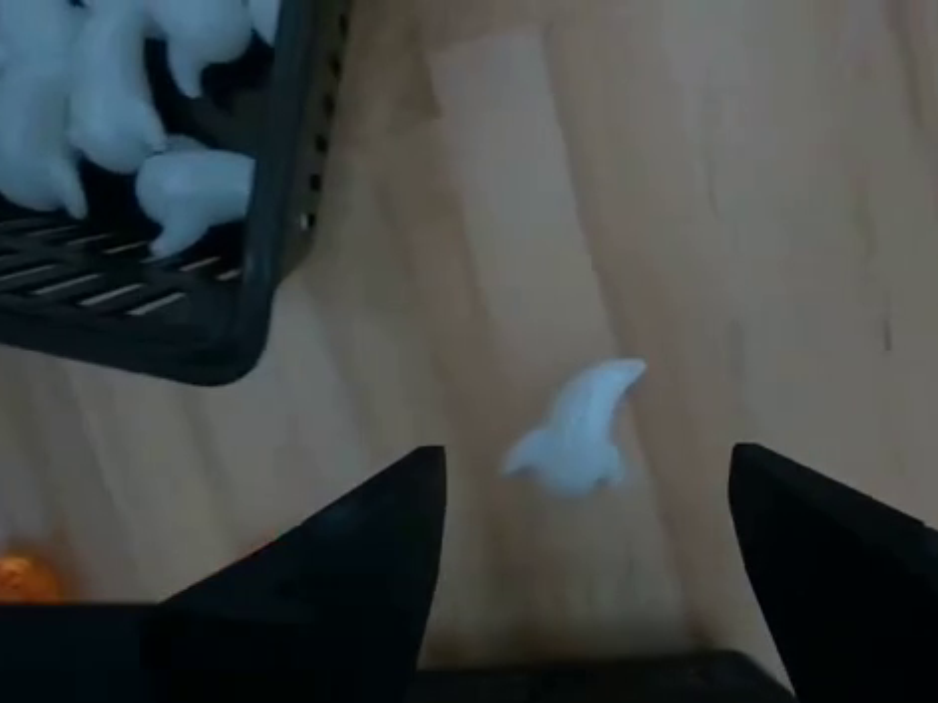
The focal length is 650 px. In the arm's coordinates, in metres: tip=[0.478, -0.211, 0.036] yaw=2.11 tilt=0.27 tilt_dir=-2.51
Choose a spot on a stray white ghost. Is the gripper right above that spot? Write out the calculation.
Stray white ghost: pixel (578, 431)
Spot straight below the gripper: (581, 434)
Gap right in the picture ~ -0.001 m
Gap up in the picture ~ 0.001 m
Picture right, in the arm's axes = (cos(yaw), sin(yaw)) = (cos(2.11), sin(2.11)) = (-0.513, 0.858)
Picture up, in the arm's axes = (-sin(yaw), cos(yaw)) = (-0.858, -0.513)
Move = gap right * picture right + gap up * picture up = -0.001 * (-0.513, 0.858) + 0.001 * (-0.858, -0.513) = (0.000, -0.001) m
Goal = tip + move = (0.478, -0.211) + (0.000, -0.001) = (0.478, -0.212) m
Distance to move = sqrt(0.000**2 + (-0.001)**2) = 0.001 m
Lined up (within 0.02 m)? 0.001 < 0.02, so yes
